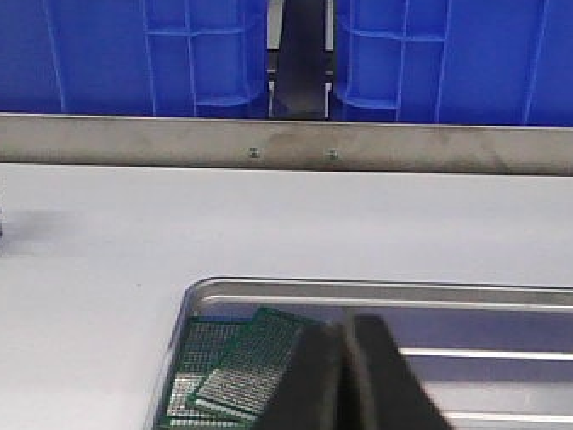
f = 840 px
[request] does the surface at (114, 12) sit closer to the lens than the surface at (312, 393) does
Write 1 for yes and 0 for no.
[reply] 0
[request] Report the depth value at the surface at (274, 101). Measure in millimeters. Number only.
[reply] 618
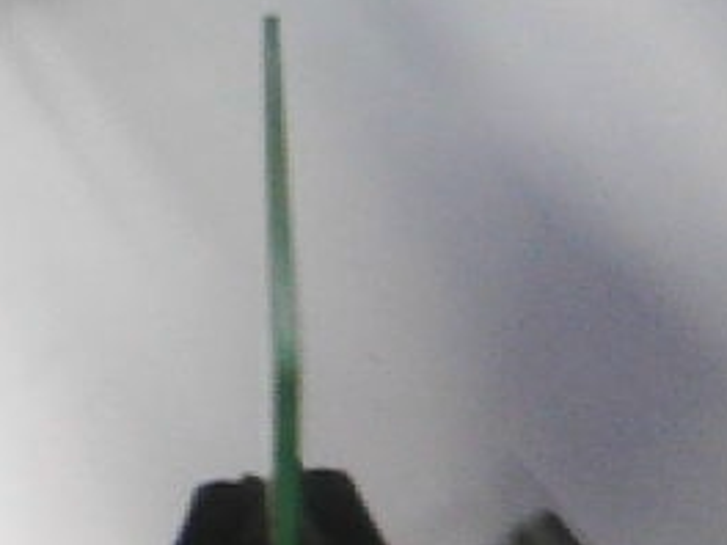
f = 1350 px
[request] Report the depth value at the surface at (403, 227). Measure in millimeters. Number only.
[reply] 339
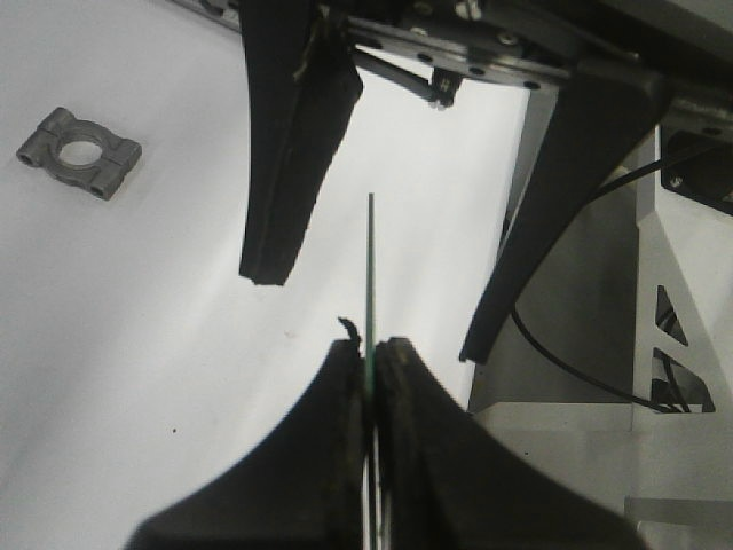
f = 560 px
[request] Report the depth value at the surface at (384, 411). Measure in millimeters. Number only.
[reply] 103
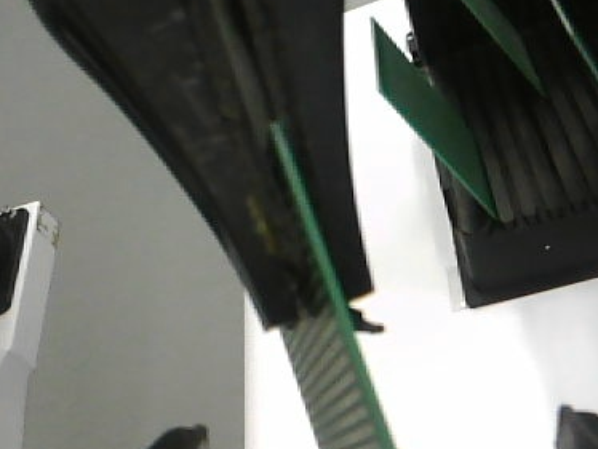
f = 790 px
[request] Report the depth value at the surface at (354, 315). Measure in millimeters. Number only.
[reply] 120
